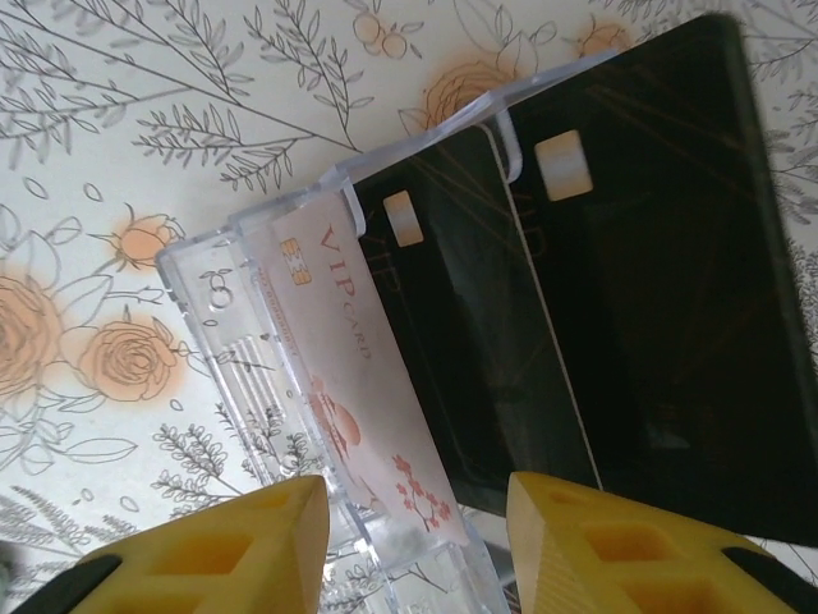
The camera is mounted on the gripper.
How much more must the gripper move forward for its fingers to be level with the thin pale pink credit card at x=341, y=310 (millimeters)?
34

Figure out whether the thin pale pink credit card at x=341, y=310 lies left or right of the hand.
left

